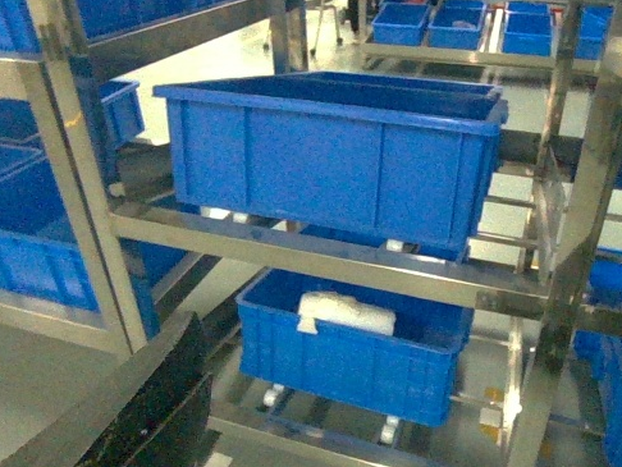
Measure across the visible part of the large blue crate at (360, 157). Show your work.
Actual size ~ 44.6 cm
Edges: (172, 137), (491, 172)
Apparent size = sqrt((491 - 172)**2 + (172 - 137)**2) = 321 px
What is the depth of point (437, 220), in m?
0.662
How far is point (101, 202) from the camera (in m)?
0.741
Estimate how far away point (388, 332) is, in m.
0.921
